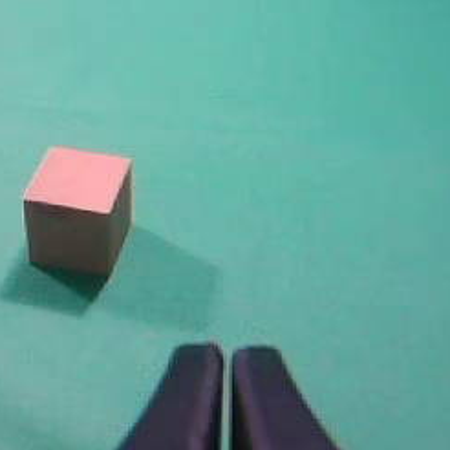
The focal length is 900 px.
The width of the cube block at (79,196) is 4 centimeters.
